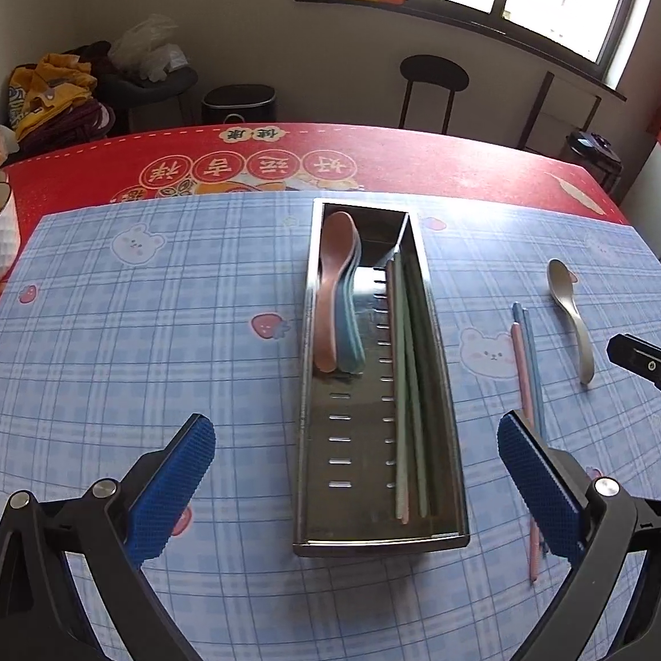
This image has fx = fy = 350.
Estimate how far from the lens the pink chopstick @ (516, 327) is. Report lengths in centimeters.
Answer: Approximately 30 cm
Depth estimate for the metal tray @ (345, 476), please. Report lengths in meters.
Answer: Approximately 0.21 m
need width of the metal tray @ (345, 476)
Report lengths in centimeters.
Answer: Approximately 9 cm
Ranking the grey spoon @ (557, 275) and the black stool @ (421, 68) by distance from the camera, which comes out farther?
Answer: The black stool
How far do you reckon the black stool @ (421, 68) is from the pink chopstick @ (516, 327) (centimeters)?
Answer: Approximately 109 cm
